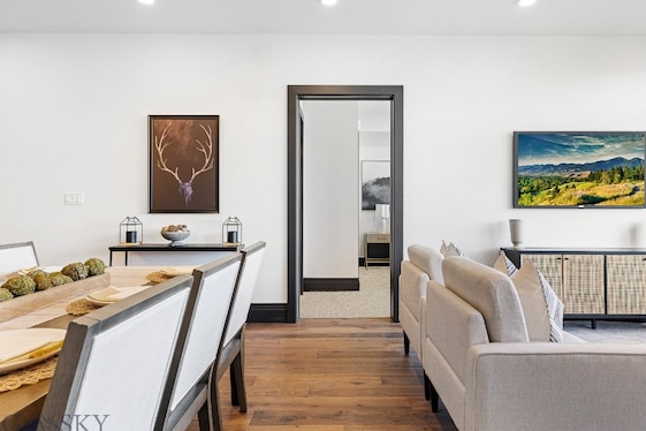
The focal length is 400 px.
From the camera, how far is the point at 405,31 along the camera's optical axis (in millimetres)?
3549

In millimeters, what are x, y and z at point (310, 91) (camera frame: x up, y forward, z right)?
(1134, 3635, -112)

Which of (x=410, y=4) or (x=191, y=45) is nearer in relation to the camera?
(x=410, y=4)

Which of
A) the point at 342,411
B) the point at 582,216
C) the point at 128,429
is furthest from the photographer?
the point at 582,216

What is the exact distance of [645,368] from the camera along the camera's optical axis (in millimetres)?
1268

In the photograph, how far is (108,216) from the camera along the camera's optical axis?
12.1 feet

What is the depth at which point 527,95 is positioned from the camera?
362cm

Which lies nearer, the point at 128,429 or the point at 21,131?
the point at 128,429

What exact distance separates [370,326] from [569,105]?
2745 millimetres

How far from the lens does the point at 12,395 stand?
0.84 m

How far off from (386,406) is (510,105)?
9.50 feet

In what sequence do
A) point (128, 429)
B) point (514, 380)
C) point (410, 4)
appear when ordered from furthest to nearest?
point (410, 4)
point (514, 380)
point (128, 429)

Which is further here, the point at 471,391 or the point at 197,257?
the point at 197,257

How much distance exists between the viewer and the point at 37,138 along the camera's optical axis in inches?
146

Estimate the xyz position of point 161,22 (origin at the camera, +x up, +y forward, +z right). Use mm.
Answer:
(1662, 3459, -1384)

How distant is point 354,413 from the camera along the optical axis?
2.08 meters

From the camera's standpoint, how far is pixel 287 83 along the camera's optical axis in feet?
12.0

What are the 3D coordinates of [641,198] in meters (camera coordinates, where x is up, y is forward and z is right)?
(0.15, 3.56, 2.94)

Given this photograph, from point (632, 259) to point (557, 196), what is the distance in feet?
2.56

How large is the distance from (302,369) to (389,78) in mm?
2602

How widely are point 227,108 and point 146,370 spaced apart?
314 centimetres

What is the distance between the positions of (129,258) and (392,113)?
108 inches

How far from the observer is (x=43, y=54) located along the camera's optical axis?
12.1 feet
